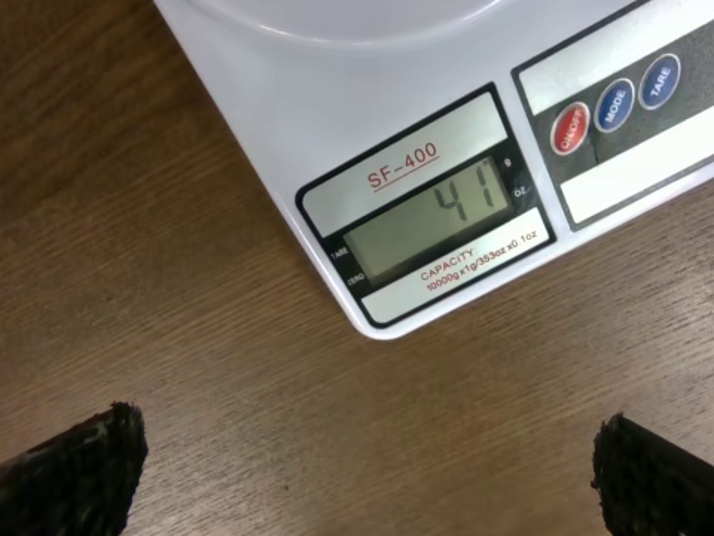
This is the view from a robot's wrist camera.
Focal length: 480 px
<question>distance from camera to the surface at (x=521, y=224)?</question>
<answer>roughly 155mm</answer>
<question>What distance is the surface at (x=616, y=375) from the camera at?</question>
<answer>roughly 188mm</answer>
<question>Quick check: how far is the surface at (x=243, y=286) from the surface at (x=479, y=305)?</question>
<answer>roughly 89mm</answer>
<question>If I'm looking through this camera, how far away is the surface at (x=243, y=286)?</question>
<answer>roughly 181mm</answer>
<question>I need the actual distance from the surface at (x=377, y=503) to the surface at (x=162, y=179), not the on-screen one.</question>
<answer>roughly 157mm</answer>
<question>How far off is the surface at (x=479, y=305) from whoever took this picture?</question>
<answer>roughly 181mm</answer>
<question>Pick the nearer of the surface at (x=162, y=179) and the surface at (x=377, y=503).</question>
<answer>the surface at (x=162, y=179)</answer>
